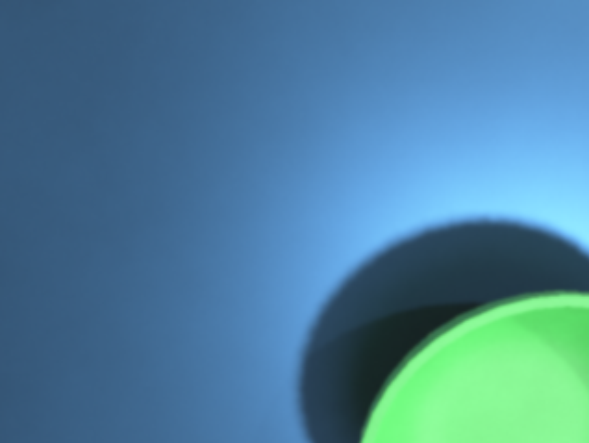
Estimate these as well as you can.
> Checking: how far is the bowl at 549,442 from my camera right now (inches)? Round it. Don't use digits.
Eleven inches
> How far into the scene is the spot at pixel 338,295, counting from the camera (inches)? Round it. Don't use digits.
Ten inches
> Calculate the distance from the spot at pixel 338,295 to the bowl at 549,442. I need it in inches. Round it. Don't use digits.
Three inches
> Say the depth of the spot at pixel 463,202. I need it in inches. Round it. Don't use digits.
Ten inches
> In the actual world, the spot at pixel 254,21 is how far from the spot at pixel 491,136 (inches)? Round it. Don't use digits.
Three inches
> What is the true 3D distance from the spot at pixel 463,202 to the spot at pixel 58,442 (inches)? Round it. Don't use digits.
Six inches
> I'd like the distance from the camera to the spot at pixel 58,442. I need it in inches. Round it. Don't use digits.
Ten inches
